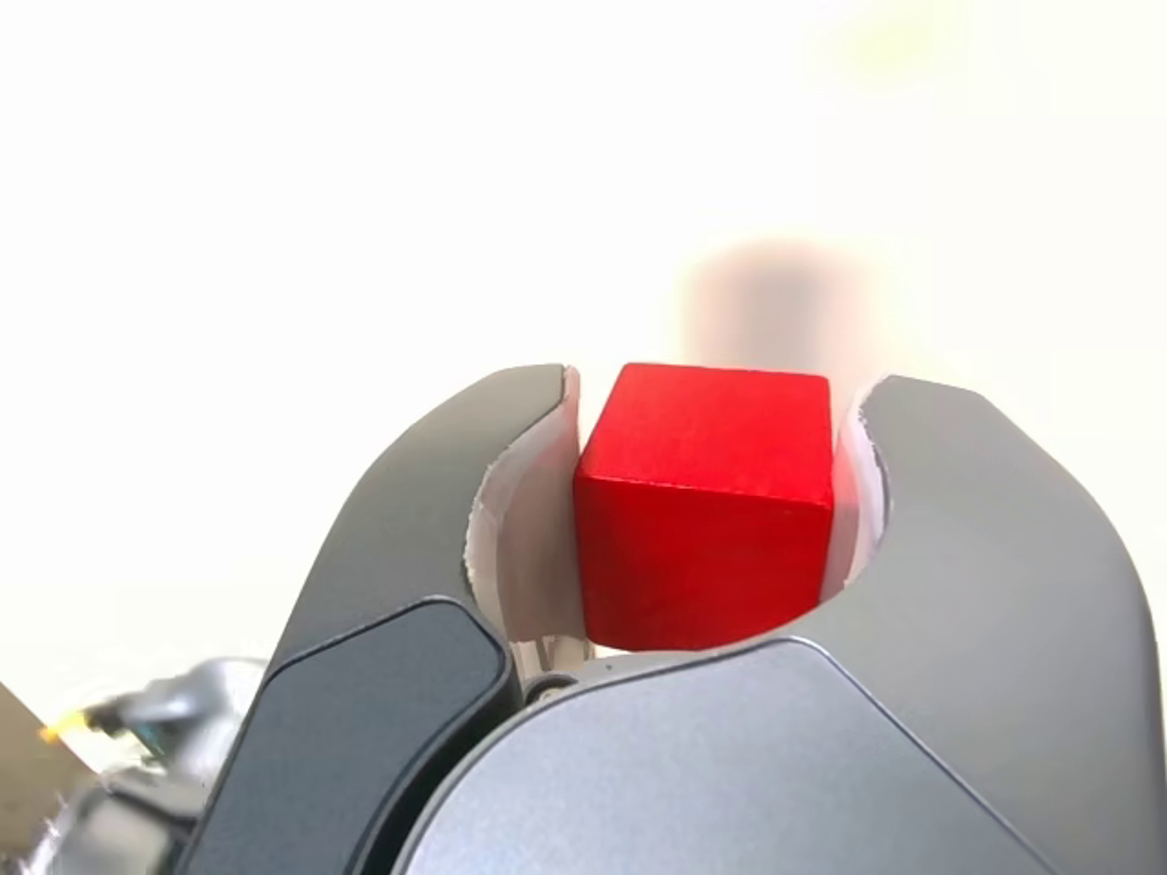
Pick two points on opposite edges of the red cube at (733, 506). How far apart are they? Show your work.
Actual span ~ 3.8 cm
Opposite edges: (575, 506), (834, 506)
Apparent span = 834 - 575 = 259 px
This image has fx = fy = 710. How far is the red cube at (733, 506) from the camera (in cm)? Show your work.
Depth = focal length * actual span / apparent span = 710 * 3.8 / 259 = 10.4 cm
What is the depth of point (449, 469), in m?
0.091
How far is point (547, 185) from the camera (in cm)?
24.0
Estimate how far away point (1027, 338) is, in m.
0.248
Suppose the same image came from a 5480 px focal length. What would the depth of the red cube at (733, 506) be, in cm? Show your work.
Depth = focal length * actual span / apparent span = 5480 * 3.8 / 259 = 80.4 cm
